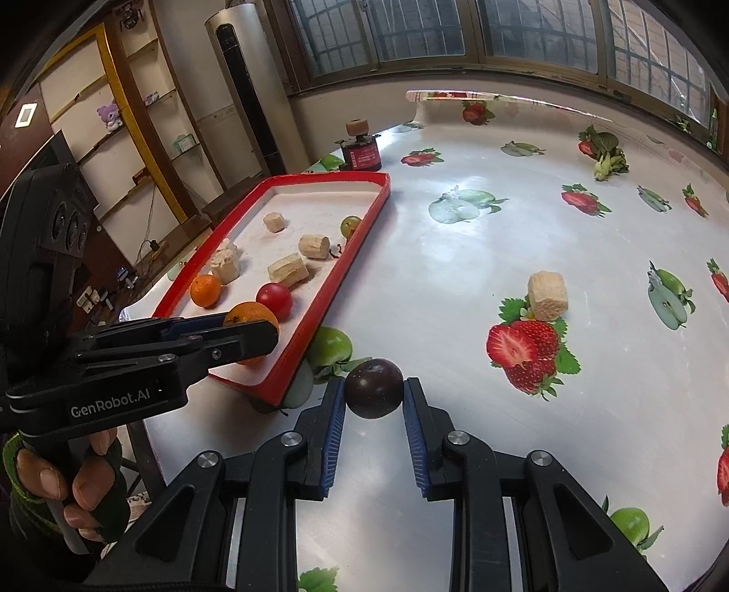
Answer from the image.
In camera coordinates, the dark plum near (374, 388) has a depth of 11.2 cm.
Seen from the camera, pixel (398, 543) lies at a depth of 11.9 cm.
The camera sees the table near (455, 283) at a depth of 22.9 cm.
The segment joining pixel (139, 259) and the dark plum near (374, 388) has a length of 225.3 cm.
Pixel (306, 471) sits 6.9 cm from the camera.
